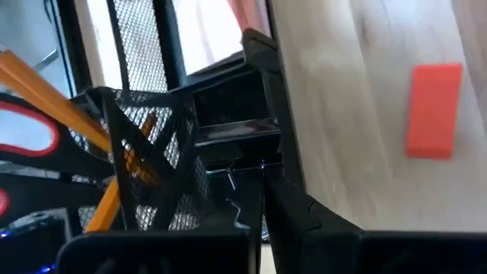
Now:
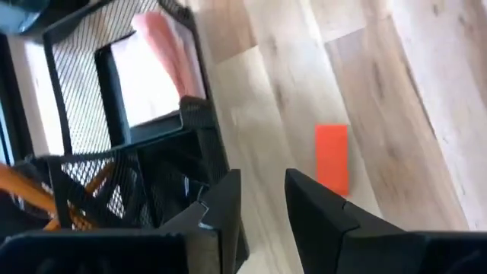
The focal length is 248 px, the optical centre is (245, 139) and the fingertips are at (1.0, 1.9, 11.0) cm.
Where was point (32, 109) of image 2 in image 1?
[94, 61]
